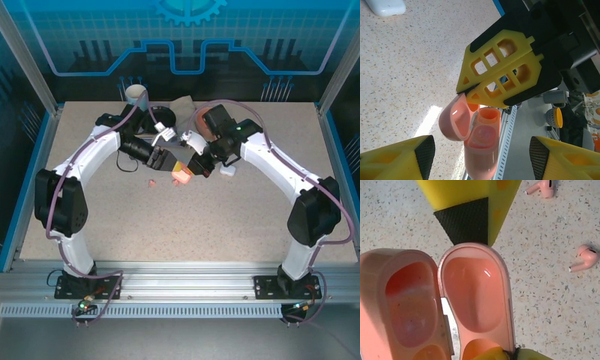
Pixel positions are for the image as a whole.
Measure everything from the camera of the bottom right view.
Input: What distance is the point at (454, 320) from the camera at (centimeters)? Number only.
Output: 8.7
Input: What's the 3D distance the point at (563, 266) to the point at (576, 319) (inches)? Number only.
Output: 2.2
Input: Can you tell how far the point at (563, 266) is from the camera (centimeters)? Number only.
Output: 26.6
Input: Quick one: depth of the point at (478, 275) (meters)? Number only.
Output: 0.081
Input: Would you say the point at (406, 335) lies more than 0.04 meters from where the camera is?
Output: yes
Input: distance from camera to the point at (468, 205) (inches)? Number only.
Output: 3.6
